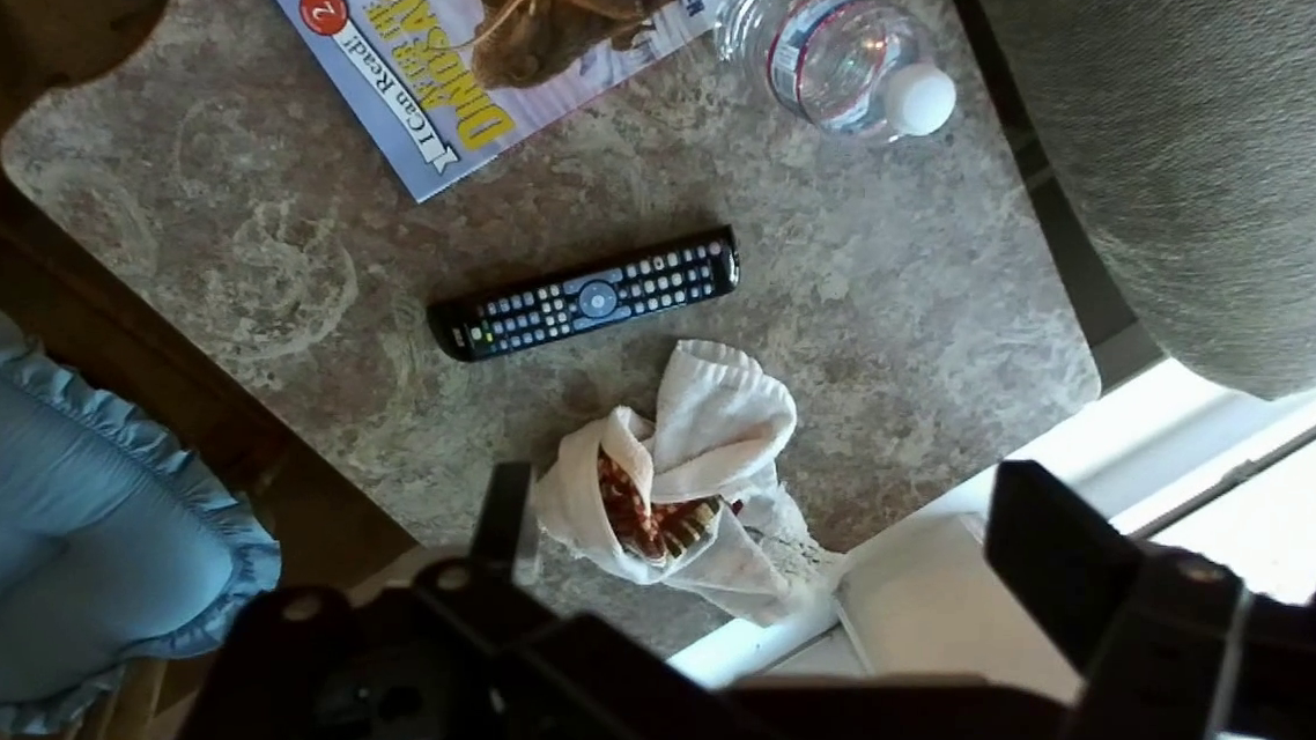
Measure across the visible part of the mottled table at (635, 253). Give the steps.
Actual size: about 65.8 cm
Edges: (93, 253), (1047, 253)
Size in pixels = 1047 - 93 = 954 px
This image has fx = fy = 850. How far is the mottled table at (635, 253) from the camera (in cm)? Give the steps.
Depth = focal length * actual size / size in pixels = 850 * 65.8 / 954 = 58.6 cm
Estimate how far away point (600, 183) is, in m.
0.557
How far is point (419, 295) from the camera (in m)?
0.571
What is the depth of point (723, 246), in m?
0.563
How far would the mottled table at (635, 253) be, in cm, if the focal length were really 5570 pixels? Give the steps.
Depth = focal length * actual size / size in pixels = 5570 * 65.8 / 954 = 384.2 cm
